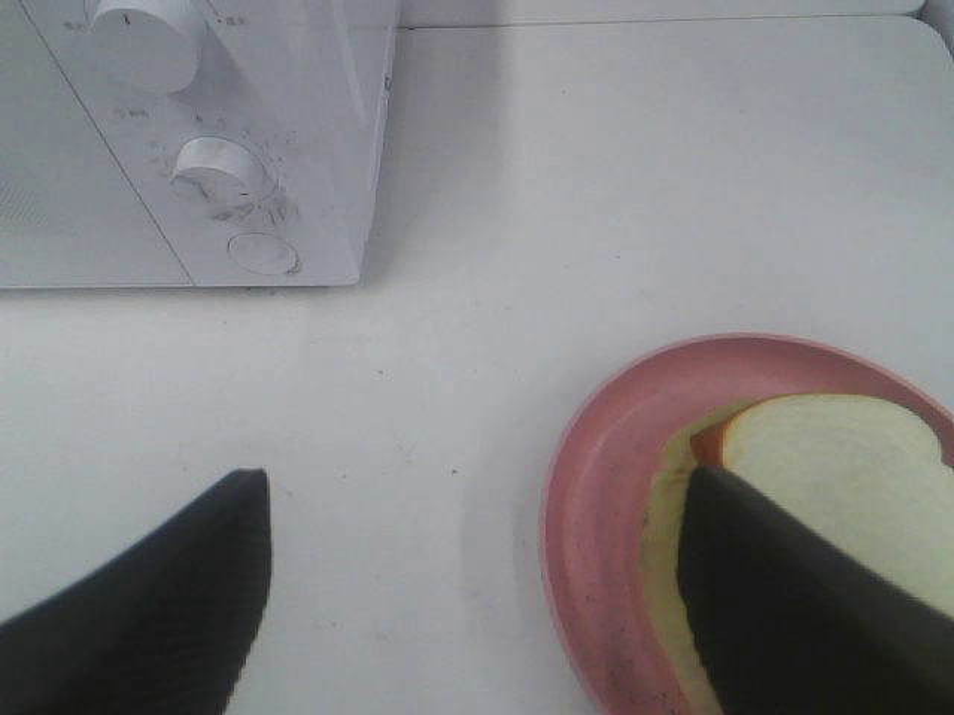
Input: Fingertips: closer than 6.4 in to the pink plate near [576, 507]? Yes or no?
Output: no
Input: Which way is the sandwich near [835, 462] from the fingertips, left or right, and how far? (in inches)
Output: right 5.9 in
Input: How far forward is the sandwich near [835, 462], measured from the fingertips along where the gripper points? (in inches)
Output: 6.5 in
